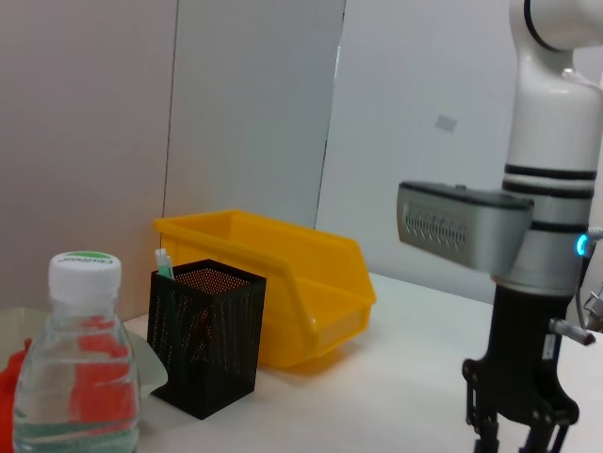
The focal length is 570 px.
The spot at [86, 405] lies at roughly 276 millimeters from the camera.
The distance between the lens and the spot at [360, 199] is 1006 millimeters.
The spot at [174, 292] lies at roughly 471 millimeters from the camera.
Taking the spot at [523, 410] as the reference, the spot at [434, 407] is farther away by 177 millimeters.
Weighing the spot at [124, 41] against the spot at [538, 327] for camera distance, the nearer is the spot at [538, 327].
